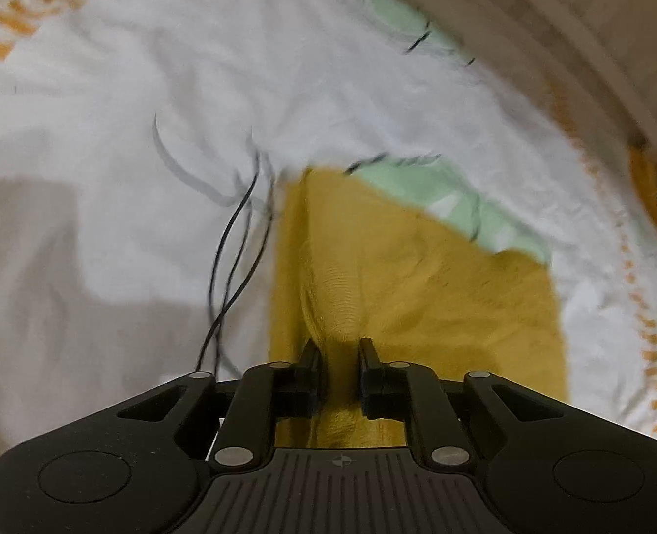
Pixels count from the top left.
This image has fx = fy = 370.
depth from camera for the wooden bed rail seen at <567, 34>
approx. 64.1 centimeters

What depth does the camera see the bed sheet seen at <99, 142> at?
approx. 15.8 centimeters

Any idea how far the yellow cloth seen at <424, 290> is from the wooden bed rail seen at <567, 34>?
approx. 94.2 centimeters

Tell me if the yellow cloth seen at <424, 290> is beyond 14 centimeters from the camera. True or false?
true

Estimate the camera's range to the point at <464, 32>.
approx. 57.1 centimeters

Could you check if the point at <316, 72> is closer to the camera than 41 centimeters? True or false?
true

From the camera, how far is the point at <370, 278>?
approx. 16.9 centimeters

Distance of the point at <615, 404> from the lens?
approx. 26.8 centimeters

